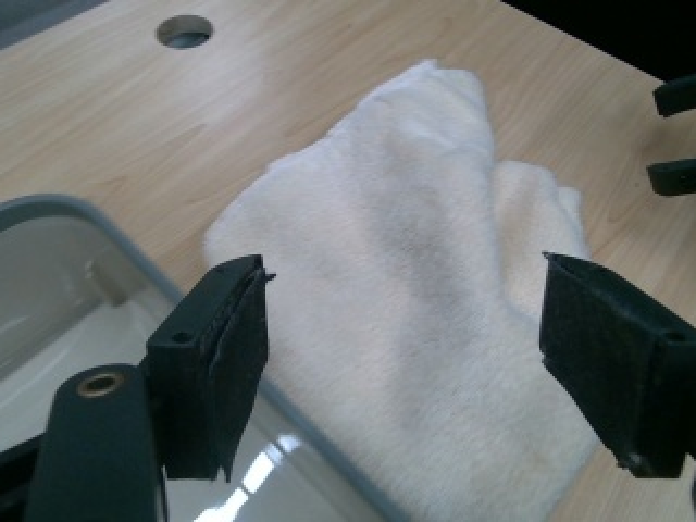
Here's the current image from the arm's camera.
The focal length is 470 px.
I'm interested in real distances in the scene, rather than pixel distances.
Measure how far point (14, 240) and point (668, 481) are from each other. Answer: 13.7 inches.
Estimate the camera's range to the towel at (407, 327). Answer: 10.8 inches.
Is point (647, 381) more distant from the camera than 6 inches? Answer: No.
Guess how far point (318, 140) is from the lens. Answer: 14.2 inches.
